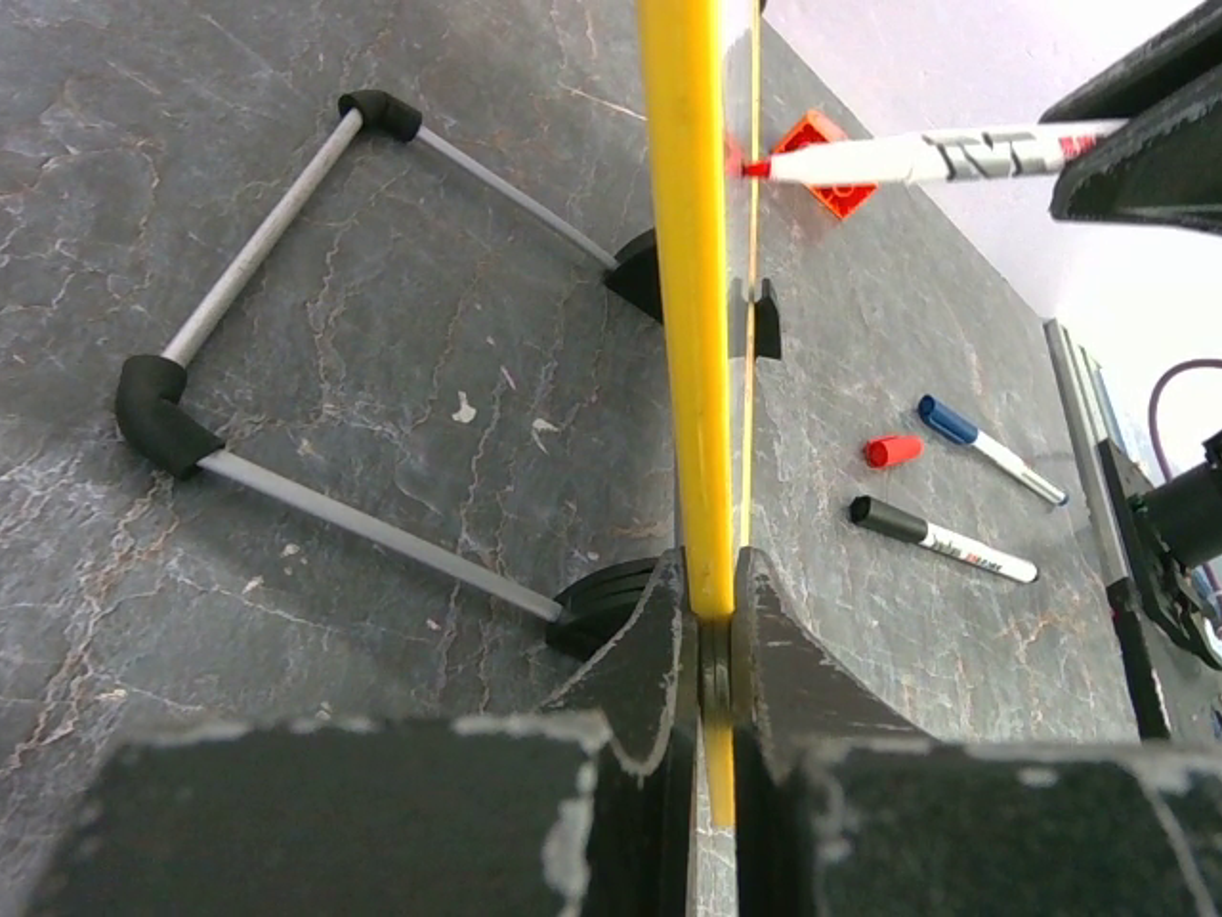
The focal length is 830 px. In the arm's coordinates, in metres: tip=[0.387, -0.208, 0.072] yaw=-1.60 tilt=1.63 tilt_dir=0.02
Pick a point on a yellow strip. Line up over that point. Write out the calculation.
Yellow strip: at (680, 46)
Going straight down, the gripper lands at: (539, 705)
Error right in the picture: about -0.062 m (measured in the arm's xy plane; from this camera angle, the point appears right of the landing spot)
Error up in the picture: about -0.028 m (measured in the arm's xy plane; from this camera angle, the point appears above the landing spot)
Picture right, in the arm's axes = (cos(yaw), sin(yaw)) = (cos(-1.60), sin(-1.60)) = (-0.029, -1.000)
Picture up, in the arm's axes = (-sin(yaw), cos(yaw)) = (1.000, -0.029)
Move = error right * picture right + error up * picture up = -0.062 * (-0.029, -1.000) + (-0.028) * (1.000, -0.029) = (-0.026, 0.063) m
Goal = tip + move = (0.387, -0.208) + (-0.026, 0.063) = (0.361, -0.145) m
Distance to move = sqrt((-0.026)^2 + 0.063^2) = 0.068 m
Lined up already (within 0.02 m)? 0.068 >= 0.02, so no
